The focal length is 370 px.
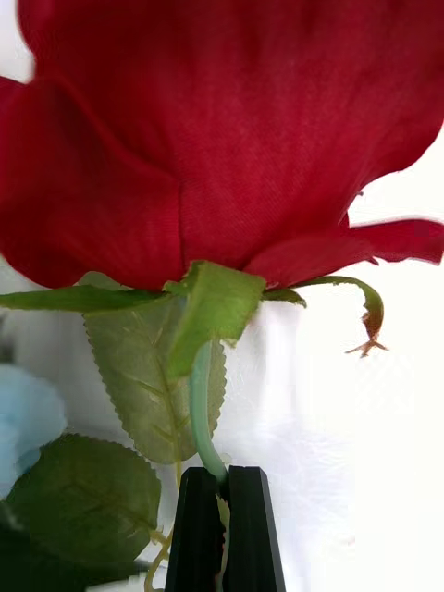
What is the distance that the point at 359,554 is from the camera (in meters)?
0.147

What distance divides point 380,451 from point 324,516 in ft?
0.114

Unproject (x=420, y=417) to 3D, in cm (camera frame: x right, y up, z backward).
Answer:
(8.0, -4.7, -14.1)

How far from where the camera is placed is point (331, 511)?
5.70 inches

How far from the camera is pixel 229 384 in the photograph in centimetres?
13.9

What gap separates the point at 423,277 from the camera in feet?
0.446

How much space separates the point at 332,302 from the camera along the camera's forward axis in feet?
0.447

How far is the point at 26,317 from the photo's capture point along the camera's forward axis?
13.4cm

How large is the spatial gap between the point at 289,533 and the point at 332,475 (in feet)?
0.097

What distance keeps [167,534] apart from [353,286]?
0.377ft

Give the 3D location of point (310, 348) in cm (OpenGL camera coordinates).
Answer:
(3.5, -1.9, -13.8)

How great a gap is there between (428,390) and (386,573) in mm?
79

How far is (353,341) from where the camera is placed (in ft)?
0.453

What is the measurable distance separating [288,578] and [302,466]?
0.161 feet

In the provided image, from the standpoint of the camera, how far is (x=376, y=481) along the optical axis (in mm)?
144

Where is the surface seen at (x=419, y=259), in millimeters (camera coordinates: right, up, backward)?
(76, 14, -135)

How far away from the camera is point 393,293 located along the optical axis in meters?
0.136
